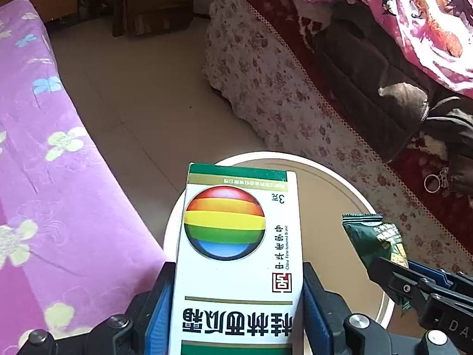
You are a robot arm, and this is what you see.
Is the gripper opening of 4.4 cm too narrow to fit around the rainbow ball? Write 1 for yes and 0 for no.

0

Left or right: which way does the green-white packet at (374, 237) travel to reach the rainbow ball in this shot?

left

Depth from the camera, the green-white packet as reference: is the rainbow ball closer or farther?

closer

